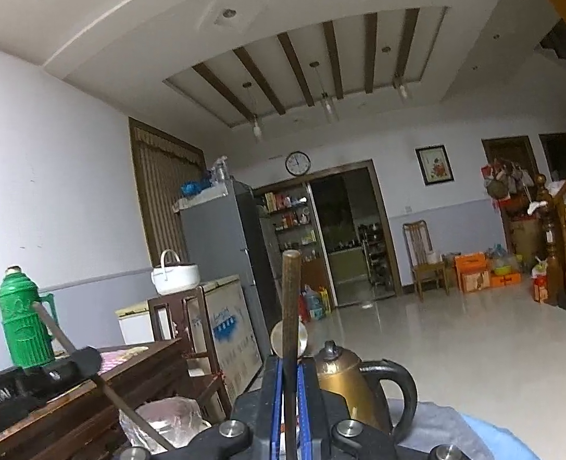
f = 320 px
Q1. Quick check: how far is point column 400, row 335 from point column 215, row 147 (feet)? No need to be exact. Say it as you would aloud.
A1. Eleven feet.

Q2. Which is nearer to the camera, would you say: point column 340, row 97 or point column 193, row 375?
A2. Point column 193, row 375.

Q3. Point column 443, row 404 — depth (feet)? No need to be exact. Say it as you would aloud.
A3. Five feet.

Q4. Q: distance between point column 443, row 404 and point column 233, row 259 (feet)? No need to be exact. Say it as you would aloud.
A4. Seven feet.

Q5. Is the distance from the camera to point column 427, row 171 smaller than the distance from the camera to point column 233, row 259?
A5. No.

